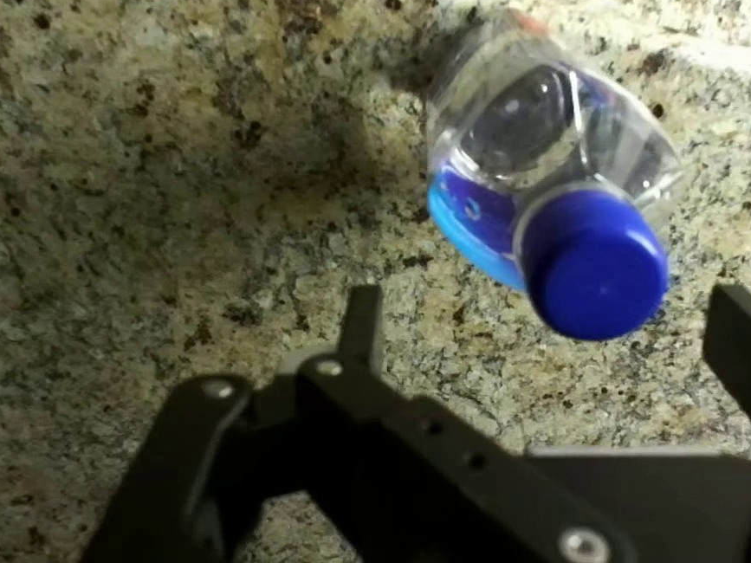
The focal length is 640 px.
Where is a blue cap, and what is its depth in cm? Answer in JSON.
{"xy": [594, 262], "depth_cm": 13.1}
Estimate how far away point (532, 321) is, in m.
0.356
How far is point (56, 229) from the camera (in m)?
0.326
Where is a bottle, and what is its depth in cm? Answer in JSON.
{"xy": [552, 161], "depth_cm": 16.6}
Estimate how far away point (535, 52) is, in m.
0.187
